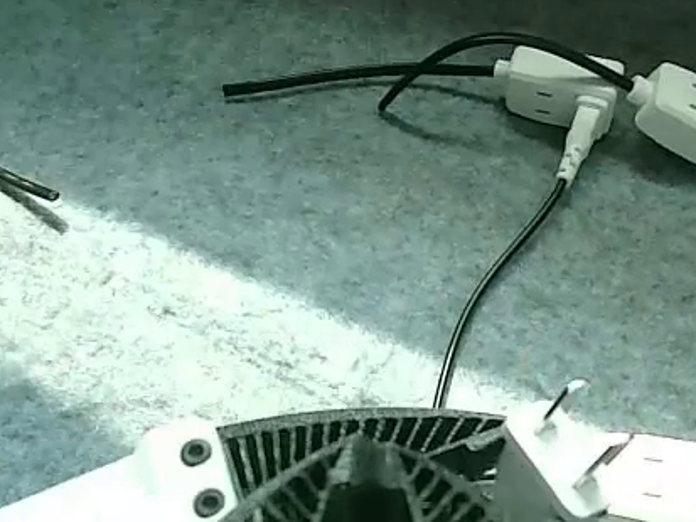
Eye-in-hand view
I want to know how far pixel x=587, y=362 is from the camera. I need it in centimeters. About 27.8 cm.
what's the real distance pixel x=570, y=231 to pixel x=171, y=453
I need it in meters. About 0.219 m.
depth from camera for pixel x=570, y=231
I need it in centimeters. About 31.4 cm.
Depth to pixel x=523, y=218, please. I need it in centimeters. About 31.9 cm.
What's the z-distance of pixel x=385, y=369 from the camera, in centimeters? About 28.3 cm.
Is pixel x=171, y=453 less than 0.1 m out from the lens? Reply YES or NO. NO.
